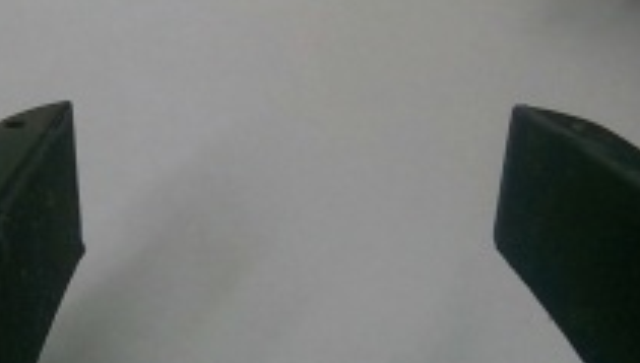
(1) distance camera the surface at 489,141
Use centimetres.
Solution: 22.3
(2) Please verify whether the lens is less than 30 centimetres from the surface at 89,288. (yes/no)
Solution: Yes.
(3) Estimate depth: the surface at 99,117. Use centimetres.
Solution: 15.9
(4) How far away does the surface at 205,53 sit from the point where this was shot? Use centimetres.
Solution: 18.7
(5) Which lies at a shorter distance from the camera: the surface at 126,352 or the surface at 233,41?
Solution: surface at 126,352
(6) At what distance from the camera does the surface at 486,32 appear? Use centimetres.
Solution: 25.9
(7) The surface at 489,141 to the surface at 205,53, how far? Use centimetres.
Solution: 9.7
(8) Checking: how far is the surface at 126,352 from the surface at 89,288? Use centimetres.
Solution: 1.5
